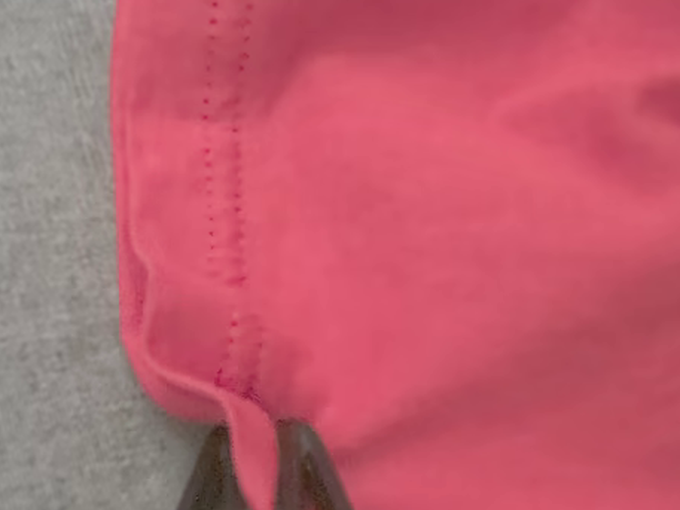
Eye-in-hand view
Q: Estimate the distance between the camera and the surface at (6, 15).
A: about 0.122 m
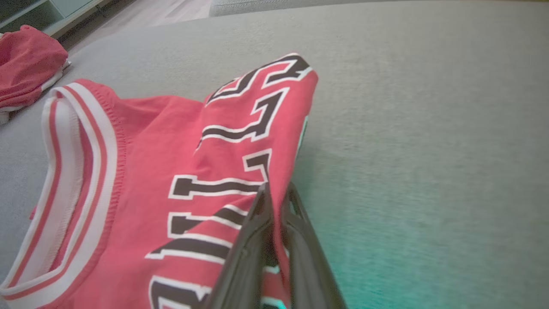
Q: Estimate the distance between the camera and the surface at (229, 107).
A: about 0.127 m
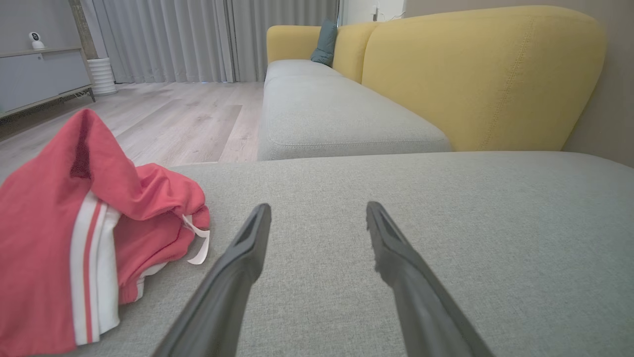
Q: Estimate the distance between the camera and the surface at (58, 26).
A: about 2.184 m
